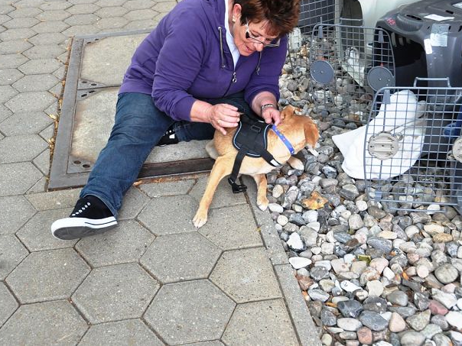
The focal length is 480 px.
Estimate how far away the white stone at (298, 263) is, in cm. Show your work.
Opposite edges: (290, 264), (311, 260)
Actual size ≈ 9.6 cm
Size in the image = √((311 − 290)² + (264 − 260)²) = 21 px
Depth = focal length × actual size ÷ size in the image = 480 × 9.6 ÷ 21 = 219.4 cm
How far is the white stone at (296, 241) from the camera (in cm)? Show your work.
Opposite edges: (292, 233), (301, 251)
Actual size ≈ 9.6 cm
Size in the image = √((301 − 292)² + (251 − 233)²) = 20 px
Depth = focal length × actual size ÷ size in the image = 480 × 9.6 ÷ 20 = 230.4 cm
